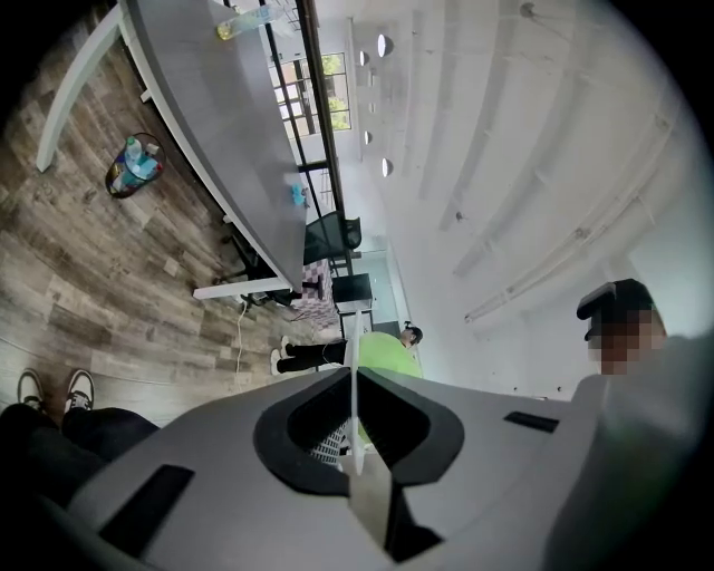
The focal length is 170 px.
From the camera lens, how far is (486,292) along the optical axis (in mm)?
2863

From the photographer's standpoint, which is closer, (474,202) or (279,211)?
(279,211)

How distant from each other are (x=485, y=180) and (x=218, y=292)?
4.161 metres

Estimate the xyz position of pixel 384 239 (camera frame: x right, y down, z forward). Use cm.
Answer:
(96.1, -159.5, 562.1)

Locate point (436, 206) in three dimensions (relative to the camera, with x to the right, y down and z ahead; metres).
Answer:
(2.180, -2.139, 4.071)

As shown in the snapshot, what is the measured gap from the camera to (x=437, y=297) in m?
4.382

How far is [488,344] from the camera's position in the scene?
2789mm

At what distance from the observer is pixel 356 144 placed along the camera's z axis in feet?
18.386

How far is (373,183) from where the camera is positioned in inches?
232.36

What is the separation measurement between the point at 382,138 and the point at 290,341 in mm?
6972

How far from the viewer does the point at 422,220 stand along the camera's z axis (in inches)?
186.62

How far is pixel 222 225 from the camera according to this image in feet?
3.710

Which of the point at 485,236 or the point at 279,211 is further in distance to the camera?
the point at 485,236

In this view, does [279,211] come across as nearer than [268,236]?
No

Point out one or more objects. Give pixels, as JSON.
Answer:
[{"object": "green shirt", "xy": [387, 356]}, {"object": "plate", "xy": [354, 374]}]

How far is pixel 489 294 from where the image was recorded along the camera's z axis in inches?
110.41

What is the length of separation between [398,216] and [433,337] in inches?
153.81

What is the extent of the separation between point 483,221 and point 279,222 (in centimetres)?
361.3
